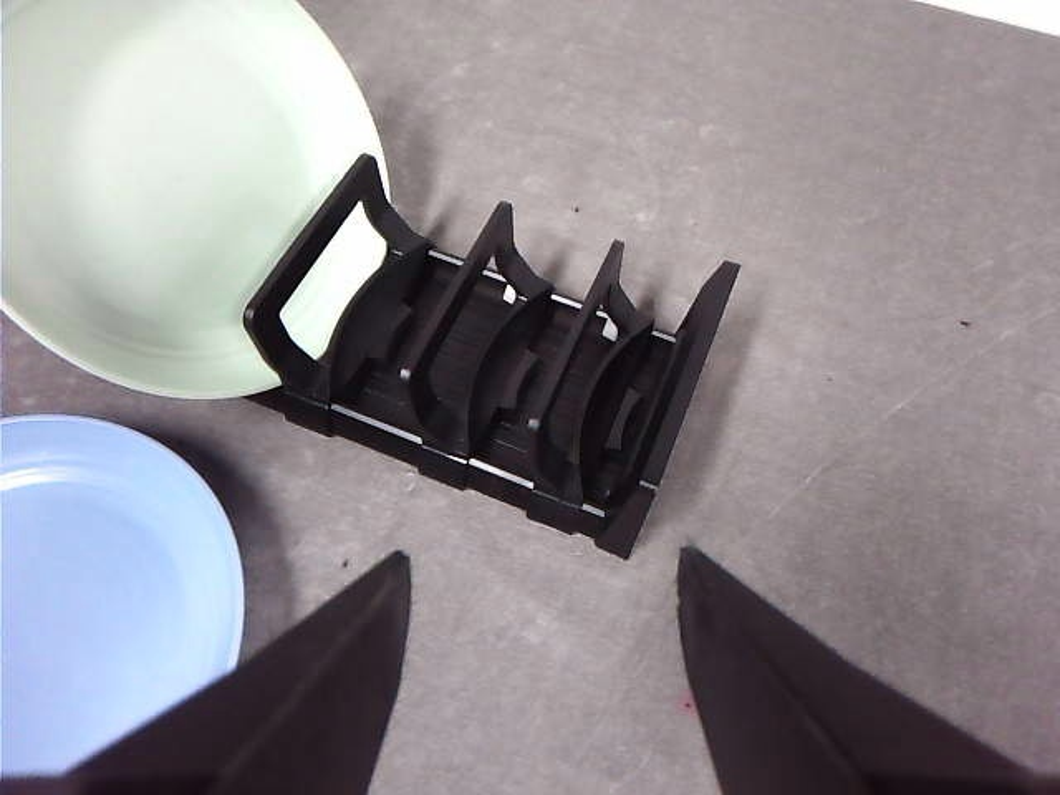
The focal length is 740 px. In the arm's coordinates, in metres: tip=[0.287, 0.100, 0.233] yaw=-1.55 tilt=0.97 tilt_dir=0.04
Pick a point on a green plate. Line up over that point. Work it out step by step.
Green plate: pixel (158, 184)
Where the gripper would land: (549, 768)
Gap right in the image ≈ -0.173 m
Gap up in the image ≈ 0.216 m
Image right, in the arm's axes = (cos(yaw), sin(yaw)) = (cos(-1.55), sin(-1.55)) = (0.021, -1.000)
Image up, in the arm's axes = (-sin(yaw), cos(yaw)) = (1.000, 0.021)
Move = gap right * image right + gap up * image up = -0.173 * (0.021, -1.000) + 0.216 * (1.000, 0.021) = (0.212, 0.178) m
Goal = tip + move = (0.287, 0.100) + (0.212, 0.178) = (0.499, 0.278) m
Length of the move = sqrt(0.212^2 + 0.178^2) = 0.277 m
Lined up to begin with (within 0.02 m)? 0.277 >= 0.02, so no
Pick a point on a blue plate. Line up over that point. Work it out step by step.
Blue plate: pixel (100, 572)
Where the gripper would land: (549, 768)
Gap right in the image ≈ -0.189 m
Gap up in the image ≈ 0.069 m
Image right, in the arm's axes = (cos(yaw), sin(yaw)) = (cos(-1.55), sin(-1.55)) = (0.021, -1.000)
Image up, in the arm's axes = (-sin(yaw), cos(yaw)) = (1.000, 0.021)
Move = gap right * image right + gap up * image up = -0.189 * (0.021, -1.000) + 0.069 * (1.000, 0.021) = (0.065, 0.190) m
Goal = tip + move = (0.287, 0.100) + (0.065, 0.190) = (0.352, 0.290) m
Length of the move = sqrt(0.065^2 + 0.190^2) = 0.201 m
Lined up to begin with (within 0.02 m)? 0.201 >= 0.02, so no
